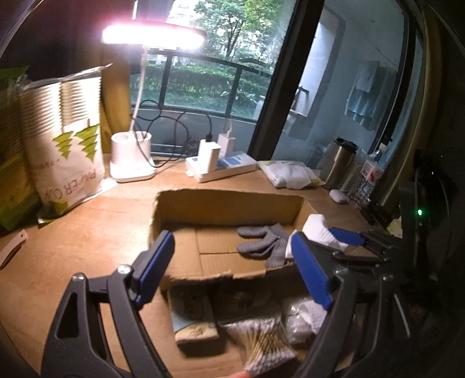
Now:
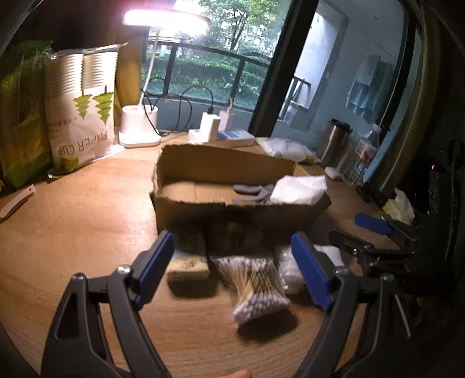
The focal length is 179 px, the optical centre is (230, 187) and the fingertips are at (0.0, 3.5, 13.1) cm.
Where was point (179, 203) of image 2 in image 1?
[182, 280]
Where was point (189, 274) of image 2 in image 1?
[198, 340]
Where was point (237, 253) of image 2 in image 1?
[245, 317]
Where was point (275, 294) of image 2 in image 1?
[283, 351]
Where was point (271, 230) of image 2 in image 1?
[279, 278]
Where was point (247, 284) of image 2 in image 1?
[256, 345]
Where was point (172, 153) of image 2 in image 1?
[169, 199]
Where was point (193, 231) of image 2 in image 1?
[199, 295]
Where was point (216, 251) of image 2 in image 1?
[224, 316]
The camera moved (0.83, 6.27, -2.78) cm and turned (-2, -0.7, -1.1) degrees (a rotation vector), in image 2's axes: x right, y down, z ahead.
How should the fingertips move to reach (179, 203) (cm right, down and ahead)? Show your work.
Match in image 1: (182, 280)
Lens distortion: too large to triangulate
Estimated depth ~ 17.9 cm
Right of the camera ~ -5.3 cm
Down from the camera ~ 1.7 cm
From the fingertips = (right, down, depth) - fingertips = (-5.3, 1.7, 17.9) - (0.0, 3.5, 13.1) = (-5.3, -1.8, 4.8) cm
Between the fingers? no
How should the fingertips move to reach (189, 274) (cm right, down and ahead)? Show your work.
Match in image 1: (198, 340)
Lens distortion: too large to triangulate
Estimated depth ~ 16.6 cm
Right of the camera ~ -4.3 cm
Down from the camera ~ 9.1 cm
From the fingertips = (right, down, depth) - fingertips = (-4.3, 9.1, 16.6) - (0.0, 3.5, 13.1) = (-4.3, 5.6, 3.5) cm
Between the fingers? no
